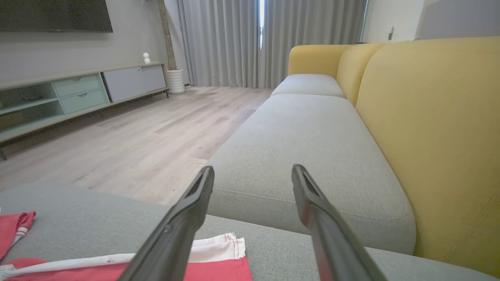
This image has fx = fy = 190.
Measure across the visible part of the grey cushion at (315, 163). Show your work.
Actual span: about 51.6 cm
Edge pixels: (222, 145), (397, 180)
Span in the image = sqrt((397 - 222)^2 + (180 - 145)^2) = 178 px
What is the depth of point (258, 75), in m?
3.308
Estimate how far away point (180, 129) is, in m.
1.731
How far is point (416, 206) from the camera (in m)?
0.439
